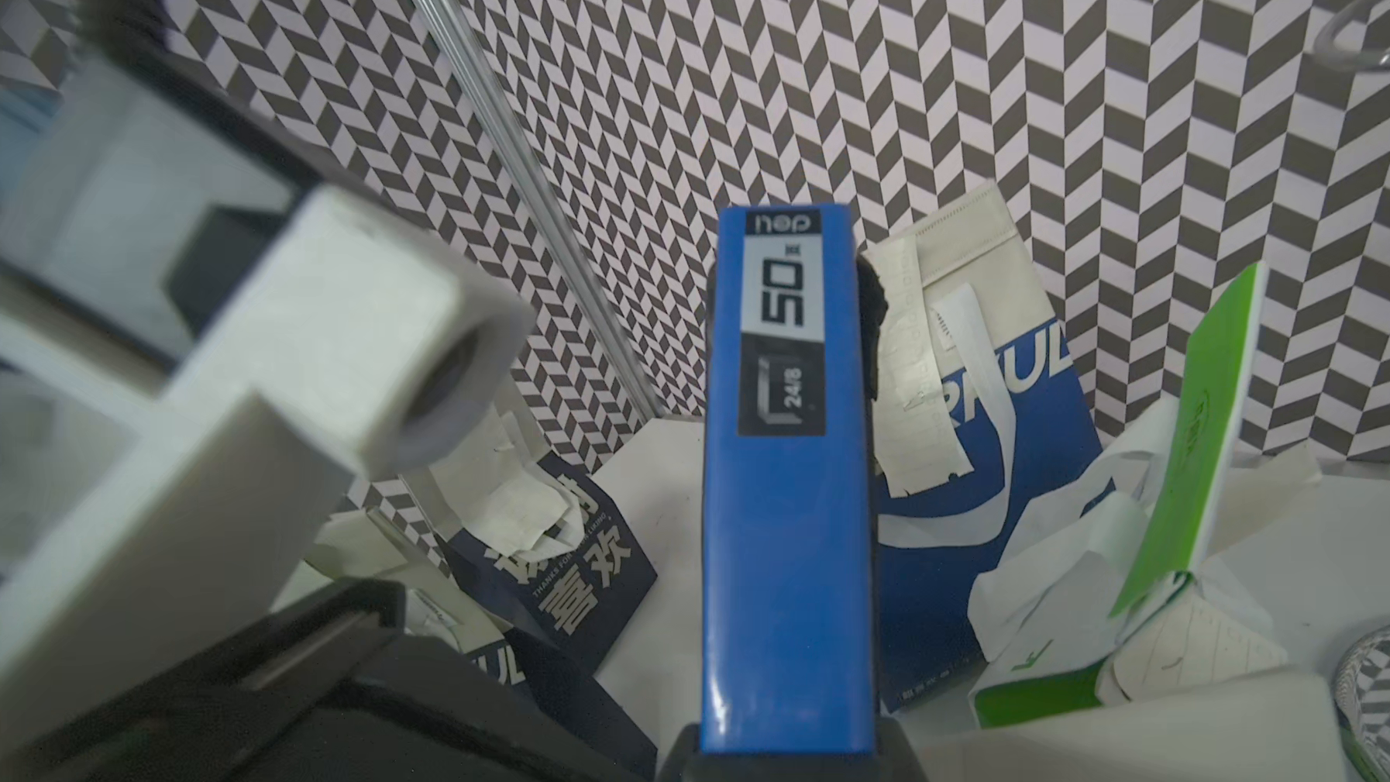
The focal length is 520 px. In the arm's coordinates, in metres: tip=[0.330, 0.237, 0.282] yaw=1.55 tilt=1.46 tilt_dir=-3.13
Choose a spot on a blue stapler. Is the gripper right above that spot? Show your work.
Blue stapler: at (786, 488)
Where the gripper would land: (778, 748)
Error right in the image ~ 0.015 m
Error up in the image ~ 0.008 m
Image right, in the arm's axes = (cos(yaw), sin(yaw)) = (cos(1.55), sin(1.55)) = (0.021, 1.000)
Image up, in the arm's axes = (-sin(yaw), cos(yaw)) = (-1.000, 0.021)
Move = error right * image right + error up * image up = 0.015 * (0.021, 1.000) + 0.008 * (-1.000, 0.021) = (-0.008, 0.015) m
Target = tip + move = (0.330, 0.237) + (-0.008, 0.015) = (0.322, 0.252) m
Length of the move = sqrt((-0.008)**2 + 0.015**2) = 0.017 m
Lined up (within 0.02 m)? 0.017 < 0.02, so yes
